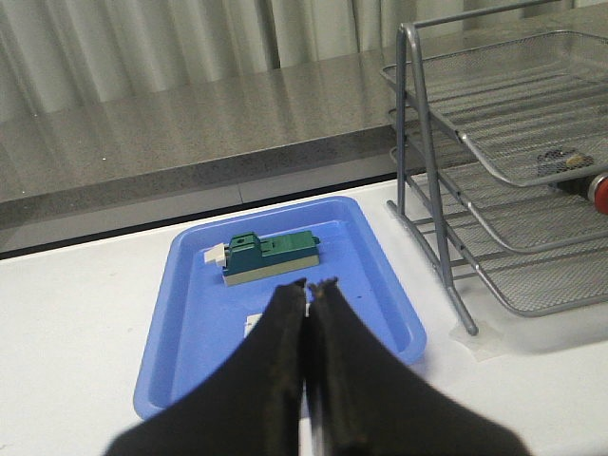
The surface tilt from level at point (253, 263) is 86 deg.
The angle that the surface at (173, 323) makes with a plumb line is 26 deg.
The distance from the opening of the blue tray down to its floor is 2.8 centimeters.
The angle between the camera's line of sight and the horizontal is 31 deg.
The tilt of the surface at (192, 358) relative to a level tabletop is 3 deg.
